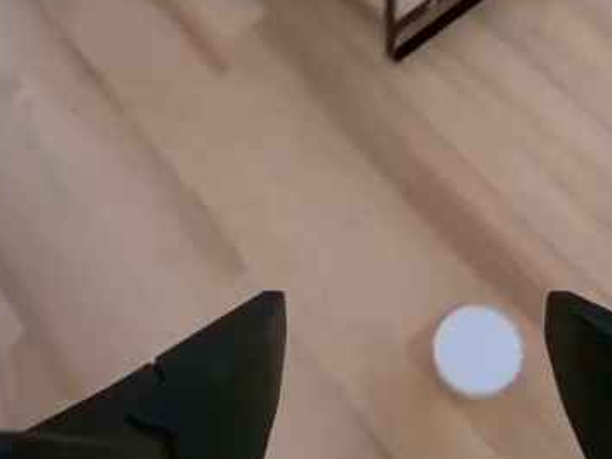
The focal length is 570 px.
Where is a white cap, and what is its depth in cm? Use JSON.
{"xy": [475, 345], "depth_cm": 29.1}
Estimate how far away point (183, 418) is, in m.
0.06
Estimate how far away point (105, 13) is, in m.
0.47
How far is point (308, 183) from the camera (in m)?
0.40
